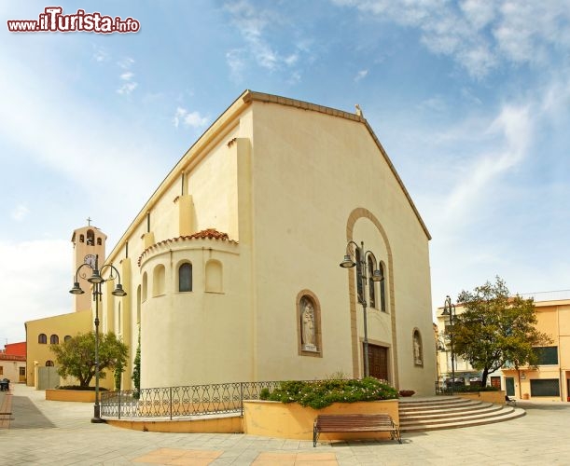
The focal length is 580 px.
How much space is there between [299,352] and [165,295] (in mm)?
5229

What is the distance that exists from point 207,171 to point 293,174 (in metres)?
3.93

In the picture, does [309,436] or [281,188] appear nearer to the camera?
[309,436]

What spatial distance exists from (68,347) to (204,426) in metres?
18.7

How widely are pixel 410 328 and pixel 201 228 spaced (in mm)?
13257

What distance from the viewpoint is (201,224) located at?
2428cm

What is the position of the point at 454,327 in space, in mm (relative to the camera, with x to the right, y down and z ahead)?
(8827, 4923, 30281)

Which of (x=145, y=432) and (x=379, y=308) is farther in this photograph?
(x=379, y=308)

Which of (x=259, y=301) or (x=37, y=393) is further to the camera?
(x=37, y=393)

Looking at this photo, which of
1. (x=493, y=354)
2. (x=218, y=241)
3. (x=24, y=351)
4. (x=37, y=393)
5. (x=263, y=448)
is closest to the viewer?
(x=263, y=448)

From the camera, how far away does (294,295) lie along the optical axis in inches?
842

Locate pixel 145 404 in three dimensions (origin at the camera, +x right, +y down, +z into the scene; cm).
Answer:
(-446, 549, 1869)

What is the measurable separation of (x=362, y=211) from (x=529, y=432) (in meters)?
13.5

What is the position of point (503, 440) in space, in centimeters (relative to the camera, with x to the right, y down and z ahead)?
(553, 526, 1475)

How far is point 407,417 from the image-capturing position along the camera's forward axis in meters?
17.5

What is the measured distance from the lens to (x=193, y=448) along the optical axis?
13289mm

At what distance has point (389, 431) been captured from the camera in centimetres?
1441

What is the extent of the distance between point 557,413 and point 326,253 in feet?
38.1

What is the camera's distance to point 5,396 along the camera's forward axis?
34.7m

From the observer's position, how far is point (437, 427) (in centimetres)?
1706

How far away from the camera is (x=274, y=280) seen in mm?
20734

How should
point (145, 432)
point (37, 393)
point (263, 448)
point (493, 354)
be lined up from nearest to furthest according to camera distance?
point (263, 448), point (145, 432), point (493, 354), point (37, 393)

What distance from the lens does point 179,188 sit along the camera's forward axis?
27984mm
